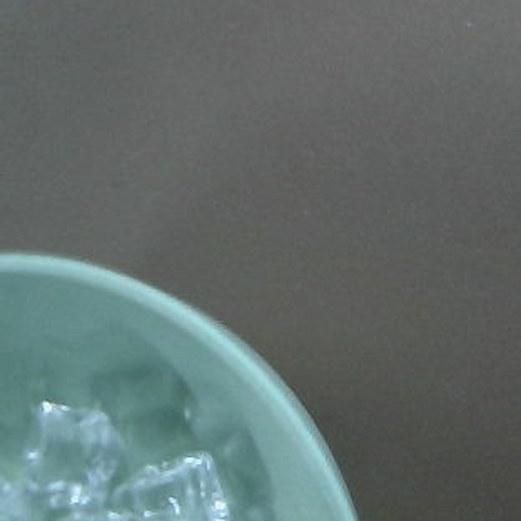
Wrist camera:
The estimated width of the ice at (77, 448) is 2.4cm.
